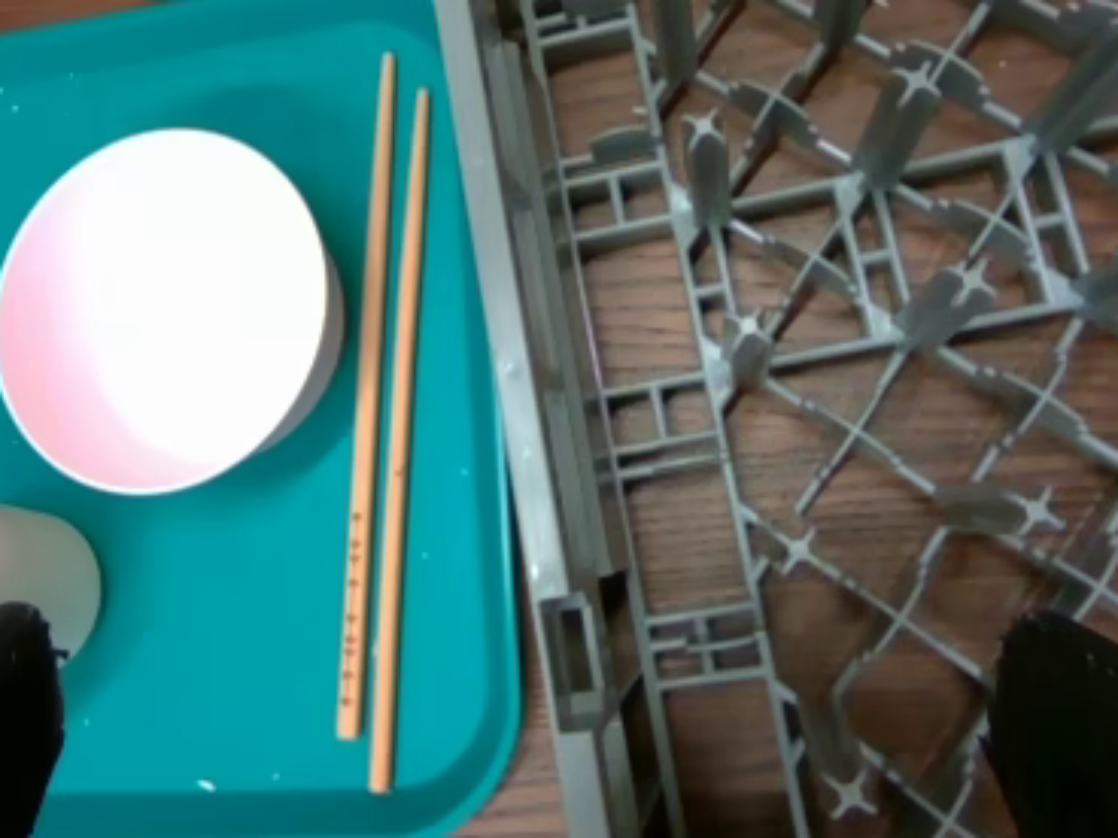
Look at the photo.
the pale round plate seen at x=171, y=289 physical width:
11.8 cm
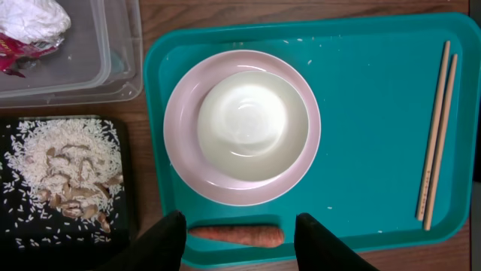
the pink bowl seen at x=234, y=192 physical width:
18.6 cm
